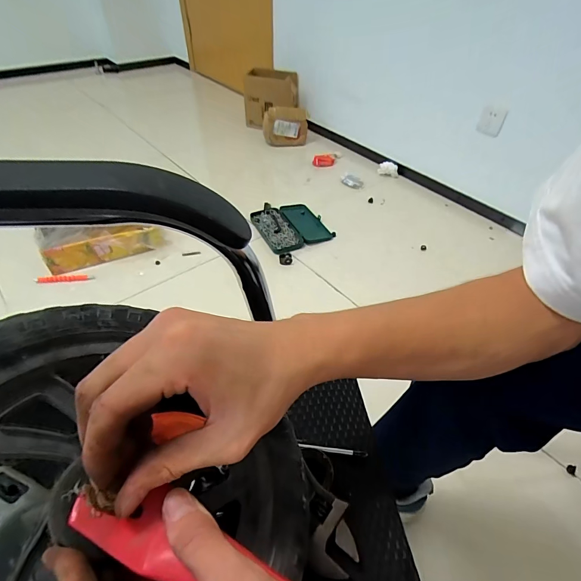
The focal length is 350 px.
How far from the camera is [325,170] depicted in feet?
5.766

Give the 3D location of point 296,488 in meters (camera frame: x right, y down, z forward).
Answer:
(0.005, 0.146, 0.248)

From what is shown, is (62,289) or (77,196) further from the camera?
(62,289)

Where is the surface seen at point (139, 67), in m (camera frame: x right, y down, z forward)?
(-0.960, -1.422, 2.358)

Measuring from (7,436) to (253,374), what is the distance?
156 mm

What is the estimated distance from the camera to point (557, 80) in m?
1.251

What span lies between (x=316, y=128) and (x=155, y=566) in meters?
1.984

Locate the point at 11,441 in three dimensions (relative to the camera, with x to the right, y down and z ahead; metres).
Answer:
(-0.162, 0.088, 0.207)

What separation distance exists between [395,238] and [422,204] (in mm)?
279

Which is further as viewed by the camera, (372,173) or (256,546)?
(372,173)

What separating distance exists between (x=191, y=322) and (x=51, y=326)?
130mm

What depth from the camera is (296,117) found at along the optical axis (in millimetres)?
1687

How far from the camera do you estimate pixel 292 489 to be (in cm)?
24.8

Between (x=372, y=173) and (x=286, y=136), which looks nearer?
(x=372, y=173)

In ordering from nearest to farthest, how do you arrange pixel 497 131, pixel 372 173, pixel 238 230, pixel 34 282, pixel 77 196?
pixel 77 196, pixel 238 230, pixel 34 282, pixel 497 131, pixel 372 173

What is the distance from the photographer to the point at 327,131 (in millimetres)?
1848

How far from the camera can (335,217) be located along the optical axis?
135.8 centimetres

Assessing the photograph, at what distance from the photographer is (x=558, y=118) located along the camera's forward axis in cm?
134.7

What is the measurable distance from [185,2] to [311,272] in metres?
2.047

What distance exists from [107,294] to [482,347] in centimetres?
117.7

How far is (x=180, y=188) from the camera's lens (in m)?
0.277

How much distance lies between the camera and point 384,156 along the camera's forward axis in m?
1.683

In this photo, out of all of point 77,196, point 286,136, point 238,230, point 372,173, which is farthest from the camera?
point 286,136
